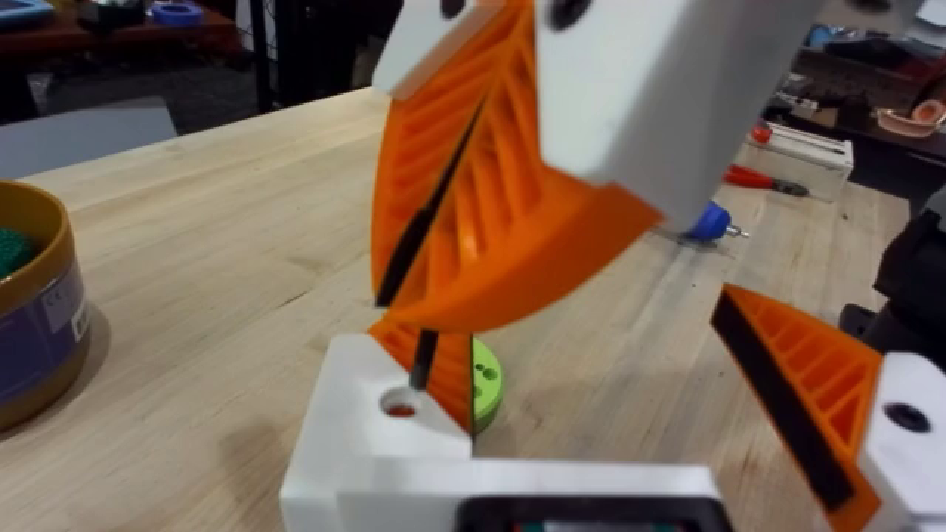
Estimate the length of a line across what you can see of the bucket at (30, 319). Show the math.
Physical size ≈ 12.4 cm
Edge pixels: (45, 192), (45, 408)
Size in the image = 408 - 192 = 216 px
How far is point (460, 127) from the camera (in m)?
0.15
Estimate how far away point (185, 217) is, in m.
0.49
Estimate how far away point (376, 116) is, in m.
0.76
